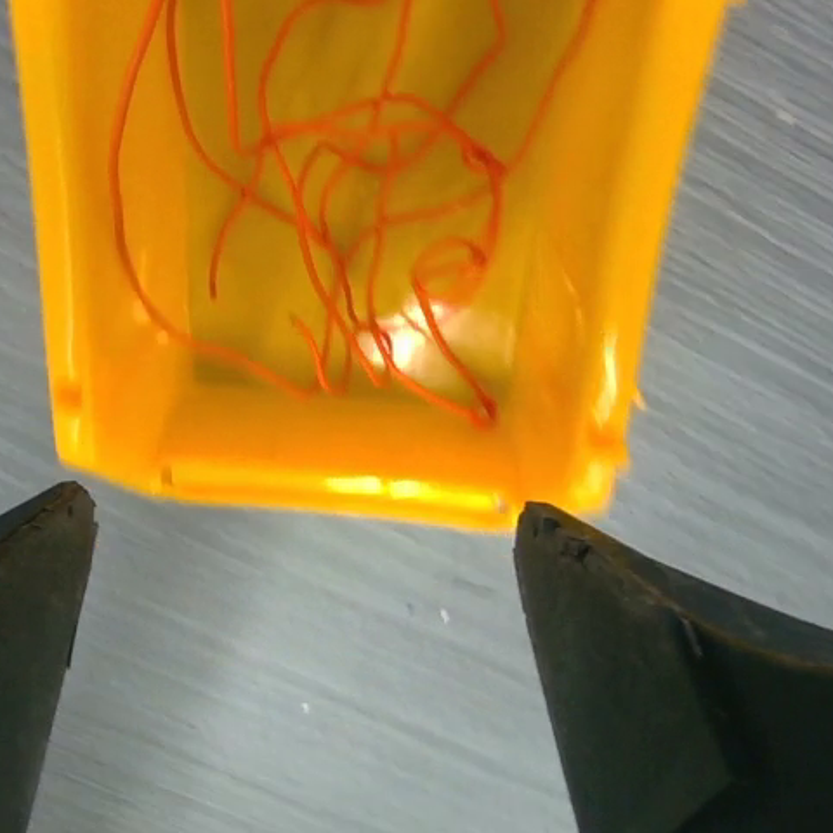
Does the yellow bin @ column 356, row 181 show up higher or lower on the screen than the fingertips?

Higher

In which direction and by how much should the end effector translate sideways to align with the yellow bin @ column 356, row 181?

14 mm to the right

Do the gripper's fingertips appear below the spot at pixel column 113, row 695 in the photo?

No

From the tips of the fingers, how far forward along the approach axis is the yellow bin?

About 102 mm

